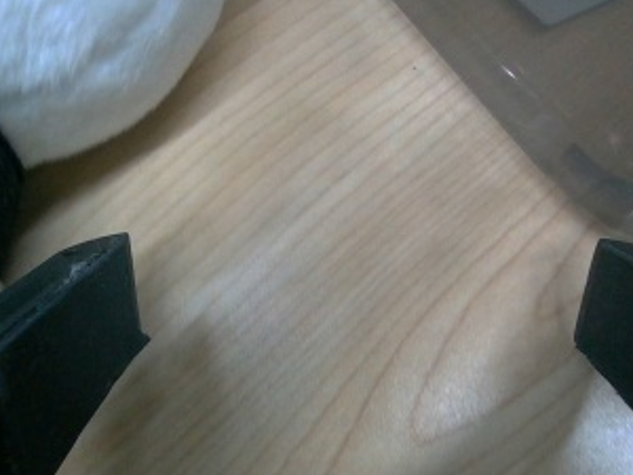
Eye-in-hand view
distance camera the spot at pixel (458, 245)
It's roughly 11.2 cm from the lens.
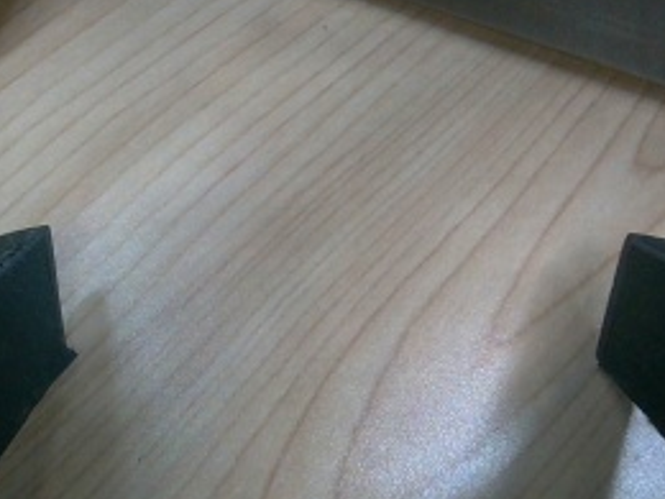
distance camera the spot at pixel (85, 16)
It's roughly 12.2 cm from the lens.
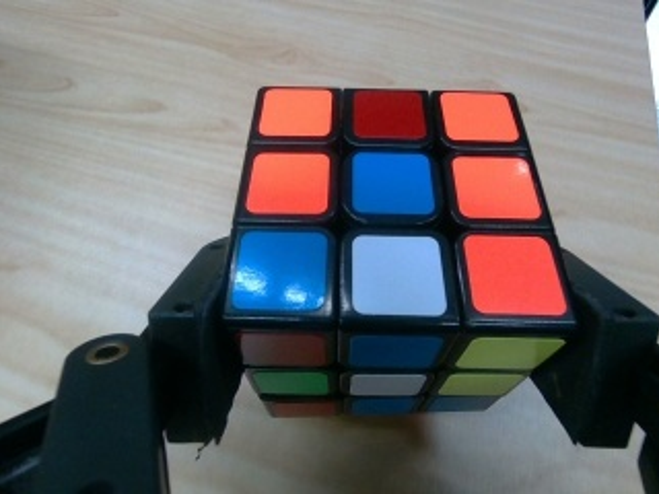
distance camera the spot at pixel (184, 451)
It's roughly 12.6 cm from the lens.
